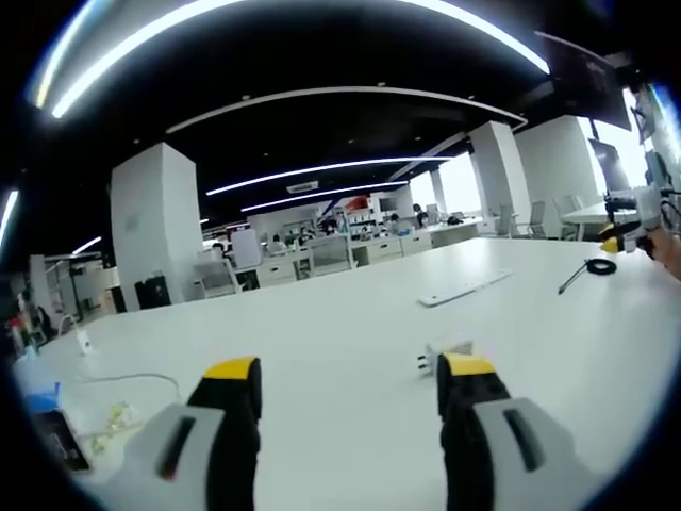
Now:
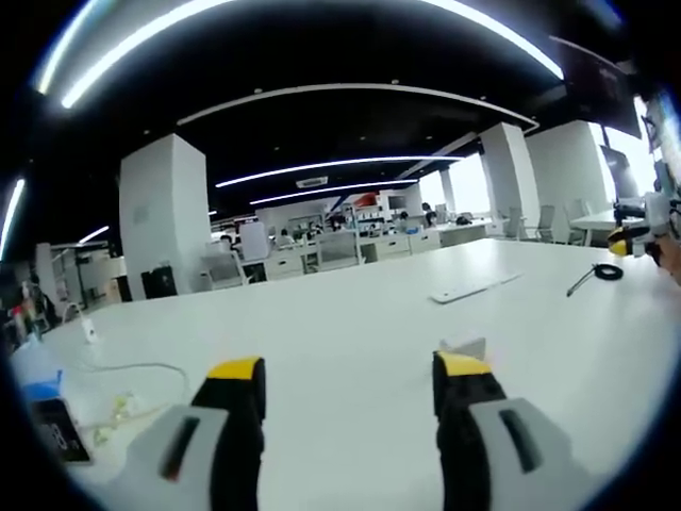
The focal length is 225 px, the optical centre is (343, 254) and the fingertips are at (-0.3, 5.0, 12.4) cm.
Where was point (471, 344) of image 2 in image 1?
[459, 347]
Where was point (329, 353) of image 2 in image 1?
[320, 359]
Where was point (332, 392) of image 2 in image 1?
[323, 397]
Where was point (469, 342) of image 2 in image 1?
[458, 344]
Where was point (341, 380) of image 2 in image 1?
[331, 385]
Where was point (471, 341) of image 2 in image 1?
[459, 343]
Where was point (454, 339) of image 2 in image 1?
[440, 342]
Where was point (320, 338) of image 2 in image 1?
[311, 344]
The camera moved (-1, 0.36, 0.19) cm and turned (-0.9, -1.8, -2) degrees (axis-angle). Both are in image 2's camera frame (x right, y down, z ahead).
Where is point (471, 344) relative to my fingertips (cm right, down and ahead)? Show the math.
Match in image 1: (459, 347)
Lens distortion: too large to triangulate
Depth by eye ≈ 21.0 cm
Right of the camera ≈ 14.4 cm
Down from the camera ≈ 10.2 cm
From the fingertips = (right, down, depth) − fingertips = (14.4, 10.2, 21.0) − (-0.3, 5.0, 12.4) = (14.7, 5.2, 8.6) cm
Between the fingers? no
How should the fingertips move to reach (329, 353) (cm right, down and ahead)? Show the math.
Match in image 1: (320, 359)
Lens distortion: small
Without the rotation = (320, 359) rotated by (0.9, 1.8, 2) degrees = (324, 354)
Parallax in x = 324 − 329 = -5 px, too small to triangulate
Depth by eye ≈ 31.1 cm
Right of the camera ≈ -2.2 cm
Down from the camera ≈ 14.8 cm
From the fingertips = (right, down, depth) − fingertips = (-2.2, 14.8, 31.1) − (-0.3, 5.0, 12.4) = (-1.9, 9.8, 18.7) cm
Between the fingers? no
